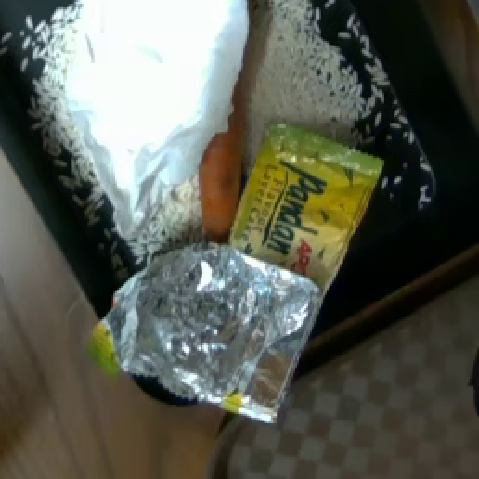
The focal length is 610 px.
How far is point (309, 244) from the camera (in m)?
0.269
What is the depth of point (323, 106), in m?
0.296
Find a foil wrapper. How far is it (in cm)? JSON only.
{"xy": [208, 320], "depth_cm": 25.9}
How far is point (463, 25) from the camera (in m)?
0.305
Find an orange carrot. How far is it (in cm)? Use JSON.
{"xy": [221, 169], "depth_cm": 27.4}
